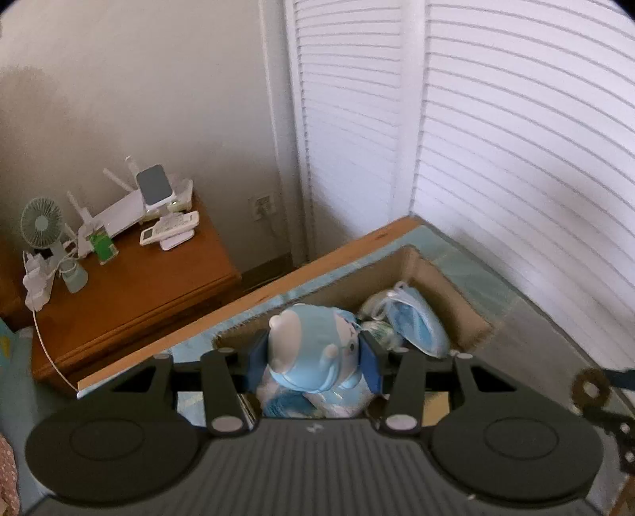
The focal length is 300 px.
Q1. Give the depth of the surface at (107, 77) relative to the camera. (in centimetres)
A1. around 46.0 centimetres

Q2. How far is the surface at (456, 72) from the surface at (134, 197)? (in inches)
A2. around 28.0 inches

